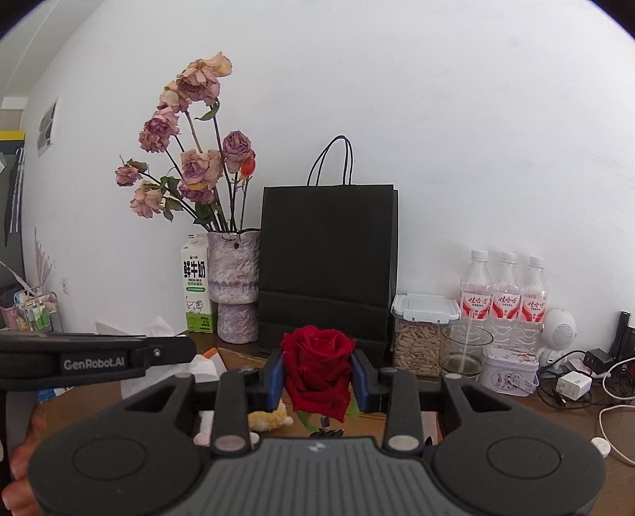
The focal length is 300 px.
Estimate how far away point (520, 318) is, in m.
0.46
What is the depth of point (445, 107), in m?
0.47
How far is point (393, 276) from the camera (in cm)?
51.3
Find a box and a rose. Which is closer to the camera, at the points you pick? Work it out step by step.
Box: pixel (199, 314), depth ≈ 66.3 cm
Rose: pixel (316, 355), depth ≈ 12.1 cm
Depths: 12.1 < 66.3
Closer to the camera: rose
